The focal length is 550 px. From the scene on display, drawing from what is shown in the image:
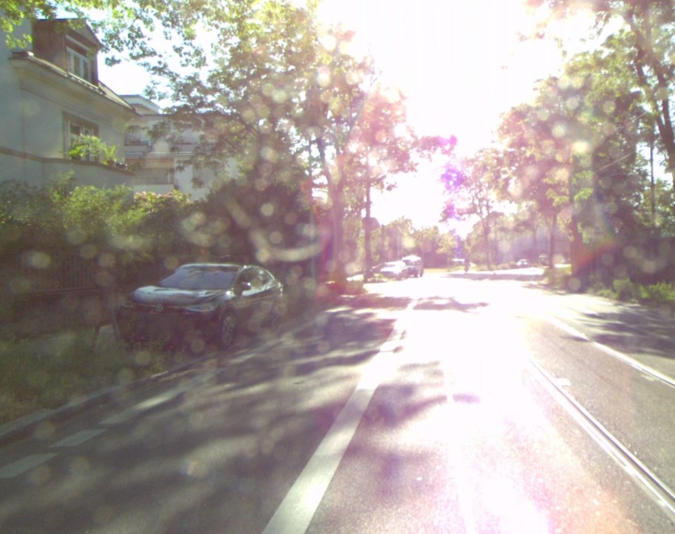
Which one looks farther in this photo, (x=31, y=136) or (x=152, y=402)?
(x=31, y=136)

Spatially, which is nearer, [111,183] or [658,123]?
[658,123]

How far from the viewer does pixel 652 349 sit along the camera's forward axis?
9041 mm

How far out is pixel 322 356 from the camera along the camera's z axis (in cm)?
1036

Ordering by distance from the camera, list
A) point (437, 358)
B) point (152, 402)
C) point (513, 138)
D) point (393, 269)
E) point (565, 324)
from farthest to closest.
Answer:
1. point (393, 269)
2. point (513, 138)
3. point (565, 324)
4. point (437, 358)
5. point (152, 402)

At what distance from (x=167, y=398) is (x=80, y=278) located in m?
7.84

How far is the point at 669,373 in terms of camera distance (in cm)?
706

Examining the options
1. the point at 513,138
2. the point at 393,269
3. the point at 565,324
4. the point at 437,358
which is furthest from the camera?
the point at 393,269

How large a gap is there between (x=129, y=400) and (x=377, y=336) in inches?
227

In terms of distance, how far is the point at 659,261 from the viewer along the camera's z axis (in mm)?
22886

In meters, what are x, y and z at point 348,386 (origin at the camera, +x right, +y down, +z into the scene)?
(0.25, 1.64, 7.75)

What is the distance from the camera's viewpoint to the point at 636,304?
16888 millimetres

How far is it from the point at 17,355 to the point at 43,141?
1443 cm

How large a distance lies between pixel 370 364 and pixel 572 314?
8.61 metres

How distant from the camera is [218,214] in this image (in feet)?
95.6

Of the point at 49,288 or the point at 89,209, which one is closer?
the point at 49,288

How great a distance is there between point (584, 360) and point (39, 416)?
723 cm

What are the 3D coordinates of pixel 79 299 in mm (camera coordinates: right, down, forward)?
(-5549, 738, 14201)

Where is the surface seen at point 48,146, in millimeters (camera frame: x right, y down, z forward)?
(-9370, -4121, 21596)

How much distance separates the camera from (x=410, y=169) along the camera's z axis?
3804 cm

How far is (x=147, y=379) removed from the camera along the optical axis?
28.3 feet

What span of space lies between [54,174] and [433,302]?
13.6 metres

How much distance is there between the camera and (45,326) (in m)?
13.2
